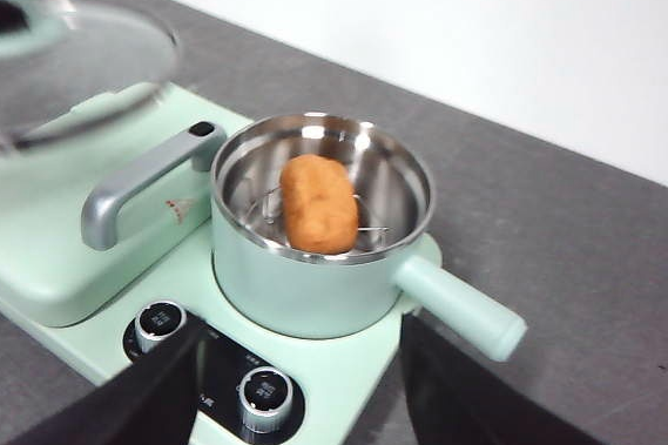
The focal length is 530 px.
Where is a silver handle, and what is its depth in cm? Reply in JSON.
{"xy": [140, 187], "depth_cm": 36.7}
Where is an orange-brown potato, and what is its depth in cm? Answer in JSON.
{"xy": [318, 203], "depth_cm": 35.7}
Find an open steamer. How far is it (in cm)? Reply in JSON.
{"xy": [304, 278], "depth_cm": 33.3}
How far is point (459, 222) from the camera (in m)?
0.563
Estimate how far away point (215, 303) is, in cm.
38.6
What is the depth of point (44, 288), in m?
0.343
